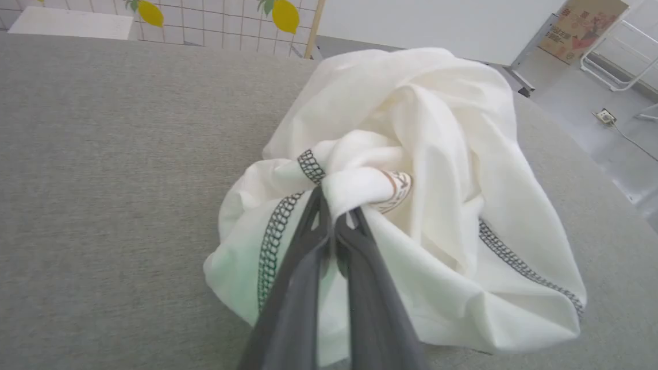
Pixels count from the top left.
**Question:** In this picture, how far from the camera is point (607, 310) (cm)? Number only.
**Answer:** 24.7

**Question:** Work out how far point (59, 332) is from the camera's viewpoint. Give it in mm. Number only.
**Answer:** 123

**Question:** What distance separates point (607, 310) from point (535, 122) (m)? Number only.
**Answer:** 0.318

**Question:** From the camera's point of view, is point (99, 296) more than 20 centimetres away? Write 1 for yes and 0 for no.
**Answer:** 0

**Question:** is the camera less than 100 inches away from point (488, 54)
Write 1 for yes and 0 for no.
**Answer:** 1

